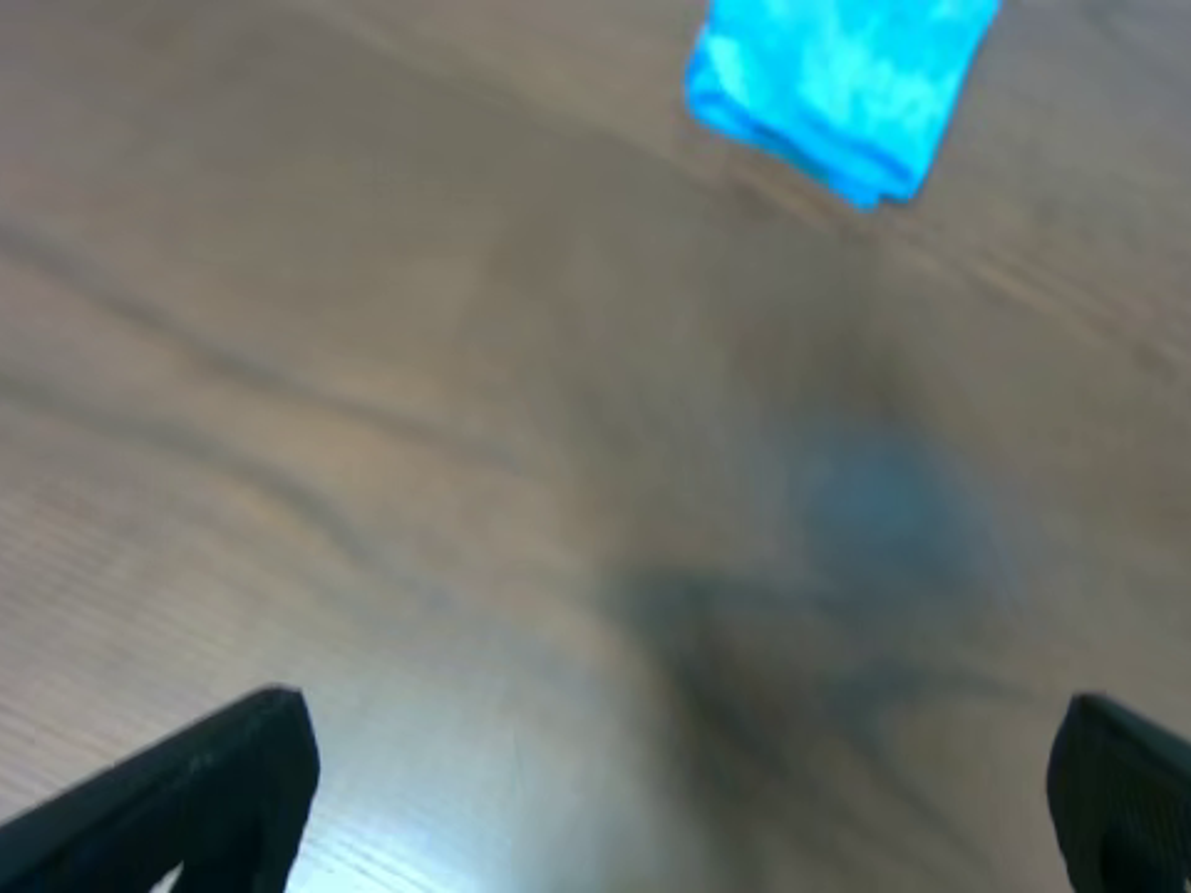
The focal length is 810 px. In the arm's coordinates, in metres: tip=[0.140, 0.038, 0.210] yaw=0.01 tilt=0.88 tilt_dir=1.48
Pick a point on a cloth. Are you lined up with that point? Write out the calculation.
Cloth: at (822, 75)
Where the gripper would land if lowered vertically: (596, 782)
Offset right in the image ≈ 0.094 m
Offset up in the image ≈ 0.325 m
Image right, in the arm's axes = (cos(yaw), sin(yaw)) = (cos(0.01), sin(0.01)) = (1.000, 0.010)
Image up, in the arm's axes = (-sin(yaw), cos(yaw)) = (-0.010, 1.000)
Move = offset right * image right + offset up * image up = 0.094 * (1.000, 0.010) + 0.325 * (-0.010, 1.000) = (0.091, 0.326) m
Goal = tip + move = (0.140, 0.038) + (0.091, 0.326) = (0.231, 0.364) m
Length of the move = sqrt(0.091^2 + 0.326^2) = 0.338 m
Lined up (within 0.02 m)? 0.338 >= 0.02, so no
